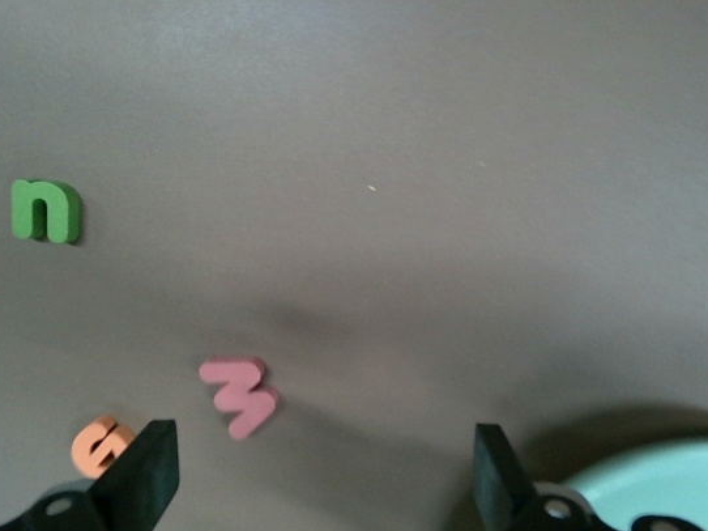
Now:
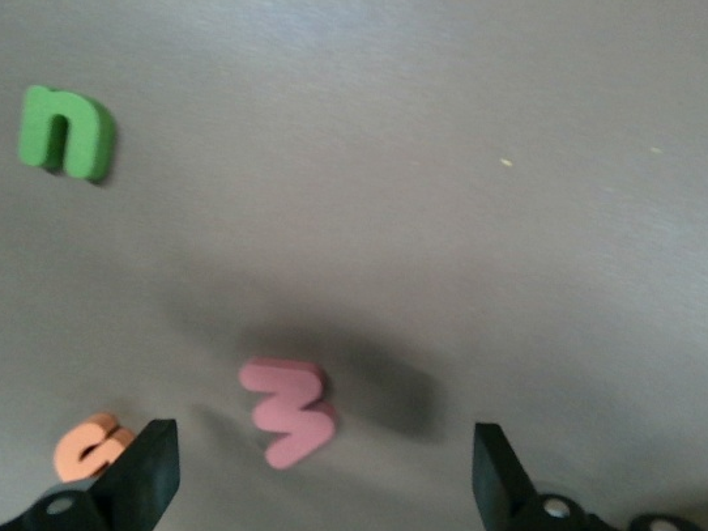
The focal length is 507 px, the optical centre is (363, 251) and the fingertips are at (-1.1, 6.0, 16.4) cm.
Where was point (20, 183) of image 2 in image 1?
[16, 252]
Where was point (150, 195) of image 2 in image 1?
[115, 247]
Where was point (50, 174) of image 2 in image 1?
[38, 242]
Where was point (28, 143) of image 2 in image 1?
[18, 222]
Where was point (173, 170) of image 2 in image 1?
[128, 227]
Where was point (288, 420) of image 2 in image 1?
[240, 401]
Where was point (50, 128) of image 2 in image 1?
[33, 209]
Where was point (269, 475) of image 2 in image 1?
[232, 446]
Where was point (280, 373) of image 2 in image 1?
[229, 367]
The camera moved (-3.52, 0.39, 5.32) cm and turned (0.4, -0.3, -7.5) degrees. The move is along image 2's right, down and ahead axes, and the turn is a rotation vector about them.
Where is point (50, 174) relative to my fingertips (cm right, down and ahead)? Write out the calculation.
Same point in image 1: (38, 242)
Lens distortion: small
Corrected for the turn = (38, 242) rotated by (-0.4, 0.3, 7.5) degrees = (46, 204)
Parallax in y = 204 - 174 = 30 px
Pixels from centre = 204 - 251 = -47 px
Depth = (focal length * move down - pixels from centre * move ahead) / parallax = (507 * 0.39 - (-47) * 5.32) / 30 = (197.73 - (-250.04)) / 30 = 447.77 / 30 = 14.9 cm
Right of the camera = (x - centre x) * depth / focal length = (50 - 363) * 14.9 / 507 = -9.2 cm
Down from the camera = (y - centre y) * depth / focal length = (174 - 251) * 14.9 / 507 = -2.3 cm
Offset = (right, down, depth) - fingertips = (-9.2, -2.3, 14.9) - (-1.1, 6.0, 16.4) = (-8.1, -8.3, -1.5) cm
If I closed now, would that point be between the fingertips? no
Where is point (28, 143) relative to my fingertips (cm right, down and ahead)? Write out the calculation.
Same point in image 1: (18, 222)
Lens distortion: small
Corrected for the turn = (18, 222) rotated by (-0.4, 0.3, 7.5) degrees = (29, 181)
Parallax in y = 181 - 143 = 38 px
Pixels from centre = 181 - 251 = -70 px
Depth = (focal length * move down - pixels from centre * move ahead) / parallax = (507 * 0.39 - (-70) * 5.32) / 38 = (197.73 - (-372.4)) / 38 = 570.13 / 38 = 15.0 cm
Right of the camera: about -10.1 cm
Down from the camera: about -3.3 cm
Offset = (right, down, depth) - fingertips = (-10.1, -3.3, 15.0) - (-1.1, 6.0, 16.4) = (-9.0, -9.3, -1.4) cm
If I closed now, would that point be between the fingertips? no
